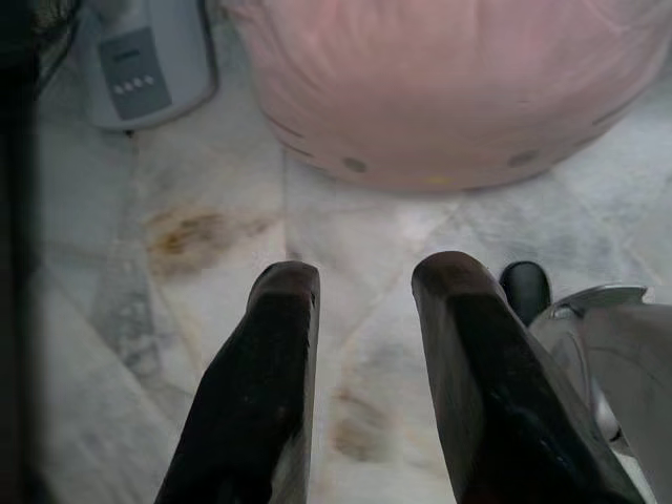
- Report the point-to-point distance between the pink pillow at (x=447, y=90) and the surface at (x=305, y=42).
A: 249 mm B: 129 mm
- B: 129 mm
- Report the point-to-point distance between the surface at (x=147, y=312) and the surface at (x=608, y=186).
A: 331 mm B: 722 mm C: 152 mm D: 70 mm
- B: 722 mm
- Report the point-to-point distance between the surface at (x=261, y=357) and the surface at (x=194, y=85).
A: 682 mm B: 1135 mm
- A: 682 mm
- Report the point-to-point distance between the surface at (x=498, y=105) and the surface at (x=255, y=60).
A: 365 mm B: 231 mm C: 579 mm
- B: 231 mm
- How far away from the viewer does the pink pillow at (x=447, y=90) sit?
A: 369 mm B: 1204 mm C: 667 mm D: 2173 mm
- A: 369 mm
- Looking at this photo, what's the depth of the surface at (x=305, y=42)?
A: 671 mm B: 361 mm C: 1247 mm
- B: 361 mm
